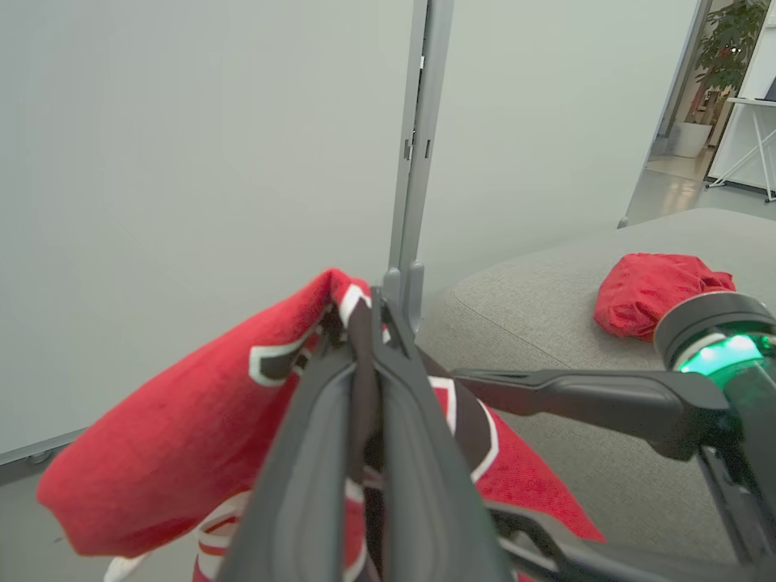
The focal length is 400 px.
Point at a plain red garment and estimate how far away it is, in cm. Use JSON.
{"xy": [651, 281], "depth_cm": 42.4}
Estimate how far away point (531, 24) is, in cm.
76.3
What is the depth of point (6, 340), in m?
0.556
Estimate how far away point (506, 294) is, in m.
0.564
